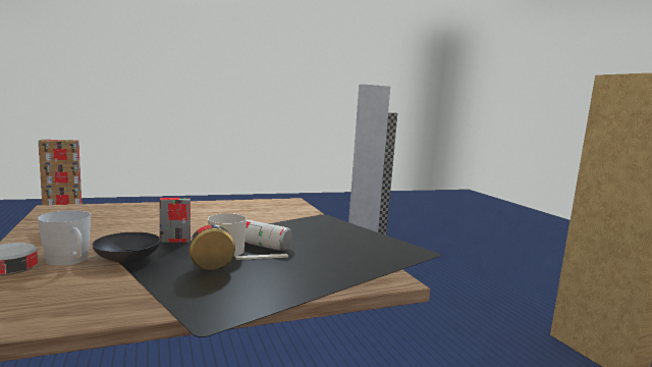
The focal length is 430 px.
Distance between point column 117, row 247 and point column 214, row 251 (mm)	237
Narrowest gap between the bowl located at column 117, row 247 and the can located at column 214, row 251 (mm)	77
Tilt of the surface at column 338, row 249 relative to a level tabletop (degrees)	0
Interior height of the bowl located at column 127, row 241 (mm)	30
